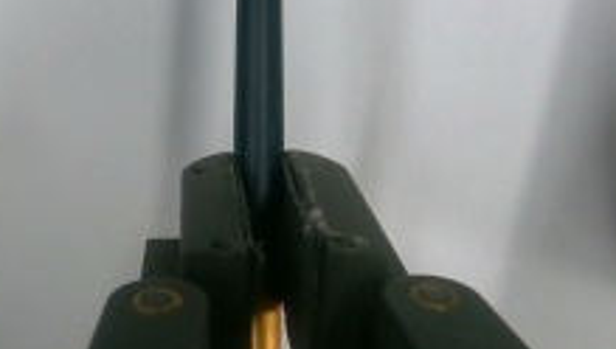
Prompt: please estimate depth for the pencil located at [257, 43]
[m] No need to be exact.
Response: 0.09 metres

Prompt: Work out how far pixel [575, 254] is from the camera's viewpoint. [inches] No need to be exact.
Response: 6 inches

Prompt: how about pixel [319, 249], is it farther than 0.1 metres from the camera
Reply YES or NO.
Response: NO

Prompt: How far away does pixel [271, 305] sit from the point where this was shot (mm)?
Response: 96 millimetres

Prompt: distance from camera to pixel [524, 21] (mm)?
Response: 161 millimetres

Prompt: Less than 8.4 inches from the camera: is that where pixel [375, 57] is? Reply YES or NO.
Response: YES

